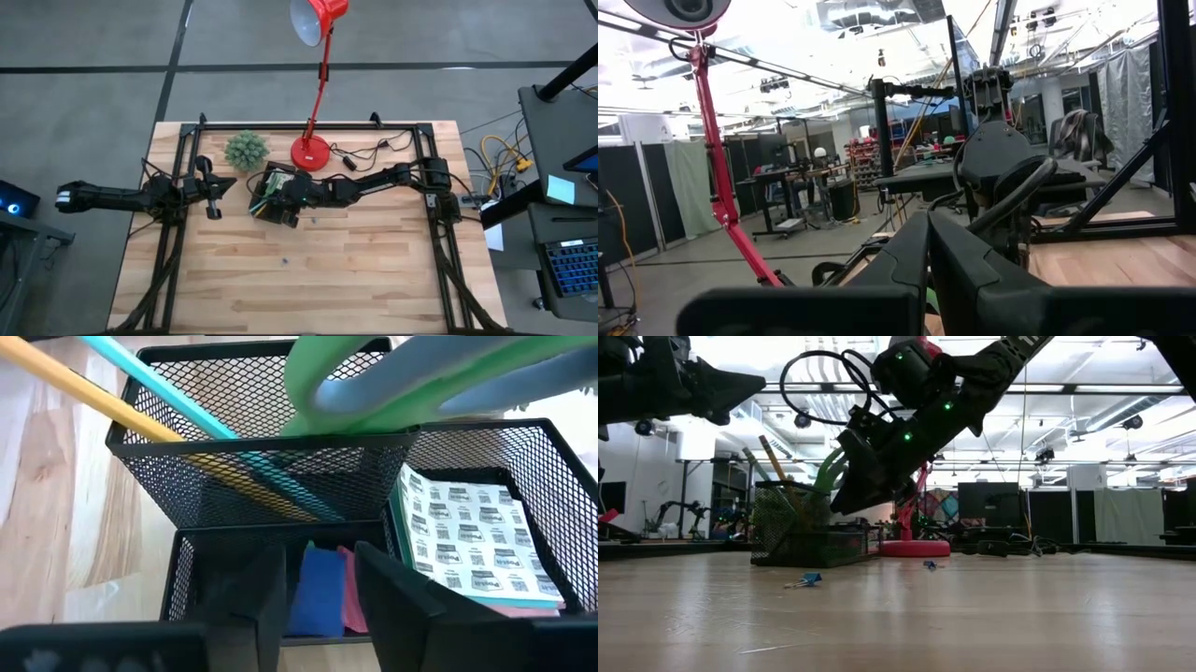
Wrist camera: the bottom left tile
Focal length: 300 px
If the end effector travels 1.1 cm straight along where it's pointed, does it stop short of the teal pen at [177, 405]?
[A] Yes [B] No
A
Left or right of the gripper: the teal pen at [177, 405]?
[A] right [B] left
B
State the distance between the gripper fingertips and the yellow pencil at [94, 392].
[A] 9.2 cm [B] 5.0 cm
A
